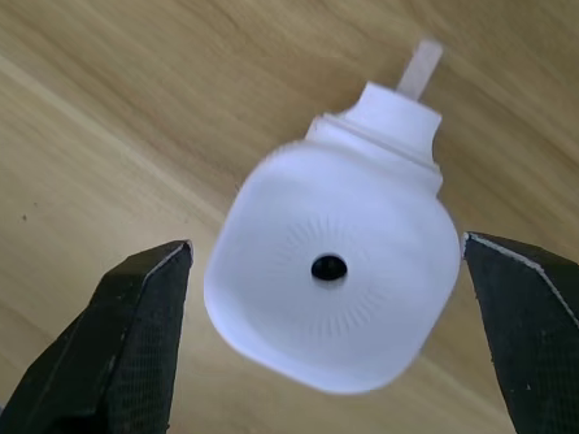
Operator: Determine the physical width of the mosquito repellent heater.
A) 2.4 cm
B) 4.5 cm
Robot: B
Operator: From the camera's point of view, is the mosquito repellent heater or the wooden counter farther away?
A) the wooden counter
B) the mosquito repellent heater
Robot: A
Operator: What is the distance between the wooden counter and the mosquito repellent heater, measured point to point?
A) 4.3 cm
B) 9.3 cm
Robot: B
